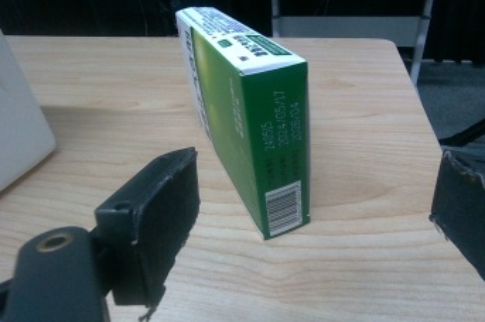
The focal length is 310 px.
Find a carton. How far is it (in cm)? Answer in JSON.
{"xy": [248, 110], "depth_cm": 11.8}
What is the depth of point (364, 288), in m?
0.138
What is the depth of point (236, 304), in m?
0.134
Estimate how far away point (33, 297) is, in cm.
4.6
